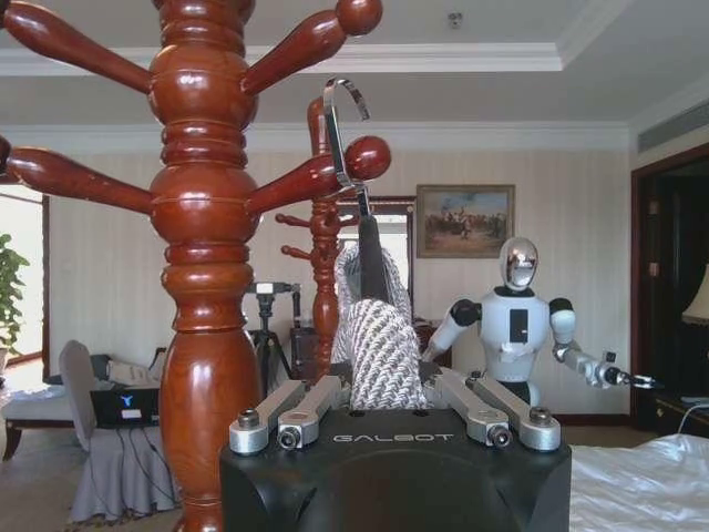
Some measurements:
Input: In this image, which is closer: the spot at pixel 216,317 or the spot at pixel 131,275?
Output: the spot at pixel 216,317
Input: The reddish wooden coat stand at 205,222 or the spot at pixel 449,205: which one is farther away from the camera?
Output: the spot at pixel 449,205
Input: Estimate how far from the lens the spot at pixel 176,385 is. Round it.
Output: 1 foot
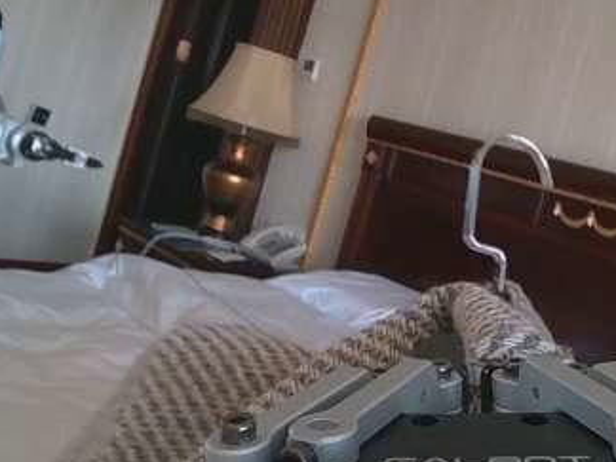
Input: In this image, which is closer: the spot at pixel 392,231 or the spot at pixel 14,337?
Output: the spot at pixel 14,337
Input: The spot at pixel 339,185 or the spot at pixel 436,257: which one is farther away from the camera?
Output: the spot at pixel 339,185
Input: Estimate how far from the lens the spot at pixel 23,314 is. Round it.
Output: 5 feet
